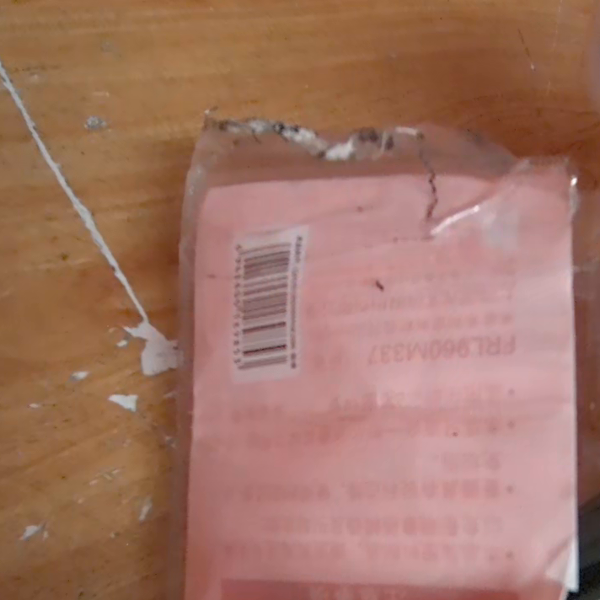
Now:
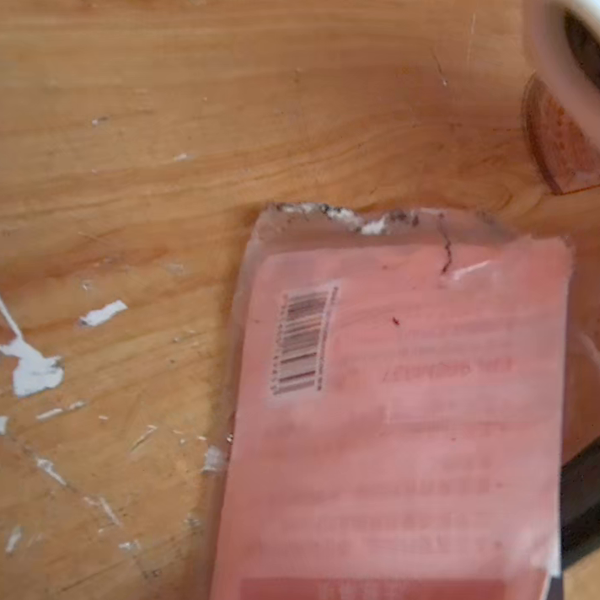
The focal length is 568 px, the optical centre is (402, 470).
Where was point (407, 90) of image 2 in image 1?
[496, 75]
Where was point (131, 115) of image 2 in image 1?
[239, 104]
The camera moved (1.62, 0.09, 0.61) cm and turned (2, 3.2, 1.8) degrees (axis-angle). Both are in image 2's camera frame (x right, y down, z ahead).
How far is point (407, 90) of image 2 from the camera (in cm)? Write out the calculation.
Match in image 1: (496, 75)
Lens distortion: small, but non-square pixels can throw off triangulation
Depth by eye ≈ 20.2 cm
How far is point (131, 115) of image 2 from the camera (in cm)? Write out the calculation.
Match in image 1: (239, 104)
Lens distortion: small, but non-square pixels can throw off triangulation
Depth by eye ≈ 15.6 cm
